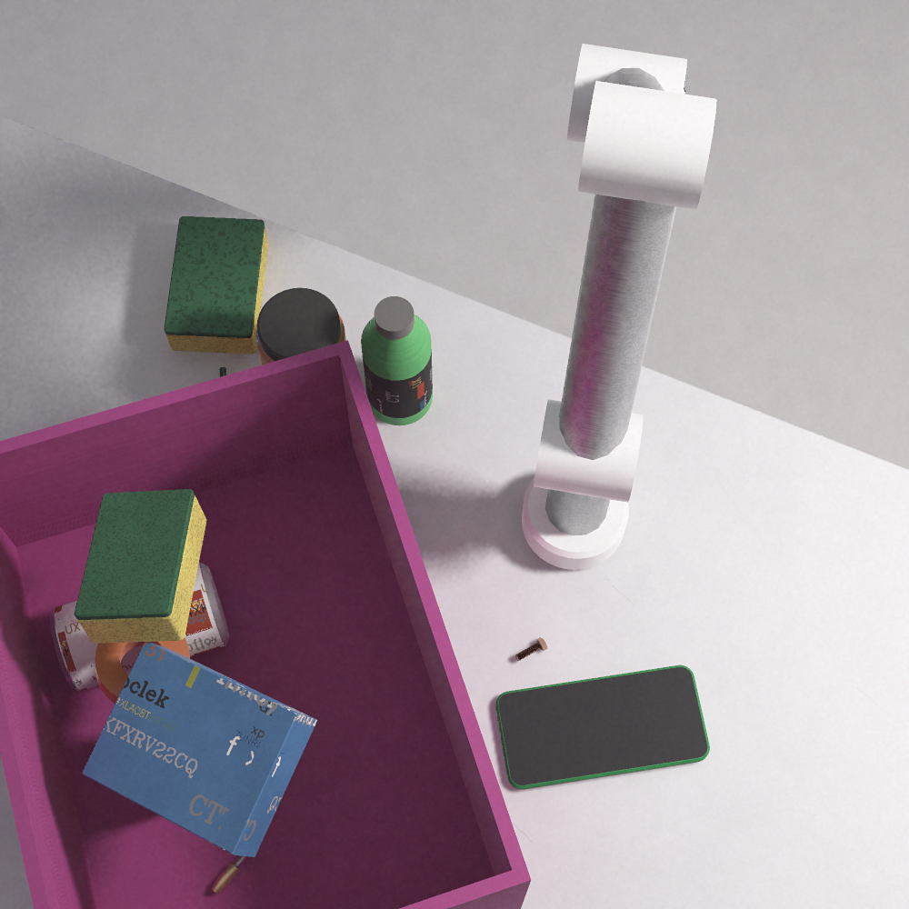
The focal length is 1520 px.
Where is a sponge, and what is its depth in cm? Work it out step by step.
Position in the image: (142, 566)
Edges: (126, 641), (154, 491)
Size in the image = √((154 − 126)² + (641 − 491)²) = 153 px
Real size ≈ 10.8 cm
Depth = focal length × real size ÷ size in the image = 1520 × 10.8 ÷ 153 = 107.3 cm
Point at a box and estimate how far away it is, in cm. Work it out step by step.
Position in the image: (199, 749)
Edges: (113, 709), (283, 791)
Size in the image = √((283 − 113)² + (791 − 709)²) = 189 px
Real size ≈ 13.1 cm
Depth = focal length × real size ÷ size in the image = 1520 × 13.1 ÷ 189 = 105.4 cm
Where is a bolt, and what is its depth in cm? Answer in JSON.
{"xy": [532, 649], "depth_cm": 118.1}
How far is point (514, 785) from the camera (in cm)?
114.0
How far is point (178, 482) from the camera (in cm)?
120.6
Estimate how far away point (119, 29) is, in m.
2.29
